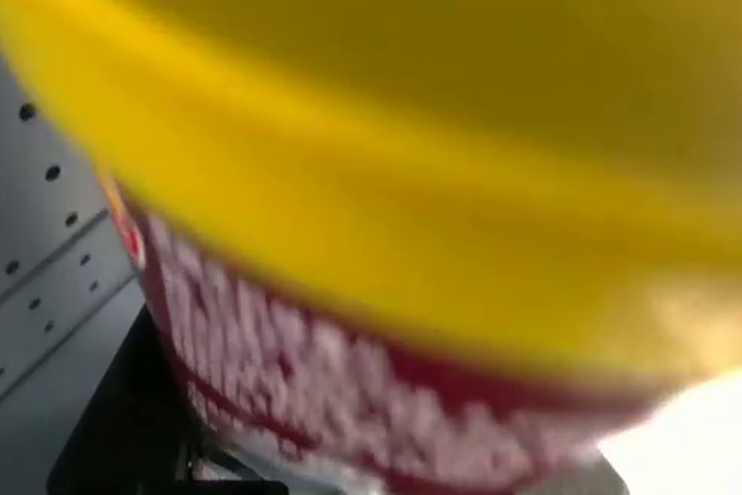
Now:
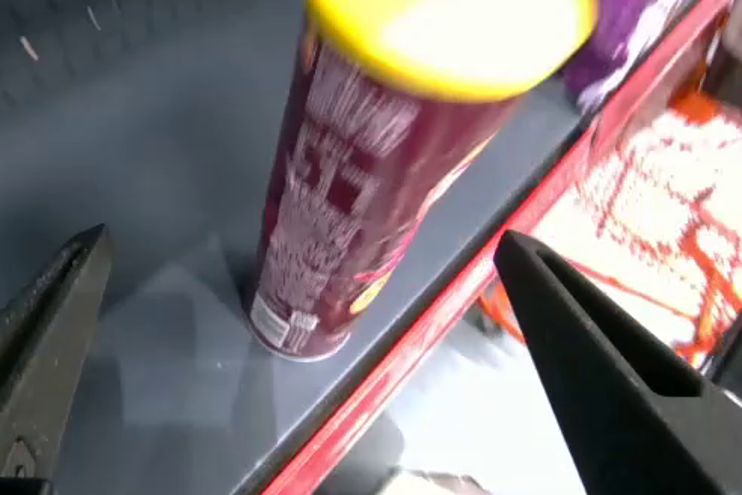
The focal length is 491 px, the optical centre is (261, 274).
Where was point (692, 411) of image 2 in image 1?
on the gripper
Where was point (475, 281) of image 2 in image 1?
out of view
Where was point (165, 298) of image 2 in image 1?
out of view
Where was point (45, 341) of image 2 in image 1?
on the gripper
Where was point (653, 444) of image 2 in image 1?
on the gripper
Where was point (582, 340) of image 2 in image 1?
on the gripper
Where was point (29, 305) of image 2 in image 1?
on the gripper
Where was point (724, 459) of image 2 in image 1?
on the gripper
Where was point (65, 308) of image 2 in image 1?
on the gripper
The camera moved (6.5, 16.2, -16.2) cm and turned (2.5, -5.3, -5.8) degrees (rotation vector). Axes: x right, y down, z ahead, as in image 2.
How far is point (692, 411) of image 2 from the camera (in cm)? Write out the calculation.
Same point in image 1: it moves with the camera, so can't triangulate
Depth: about 7.4 cm
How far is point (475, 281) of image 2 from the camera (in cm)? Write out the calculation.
Same point in image 1: out of view, so can't triangulate
Depth: about 33.5 cm
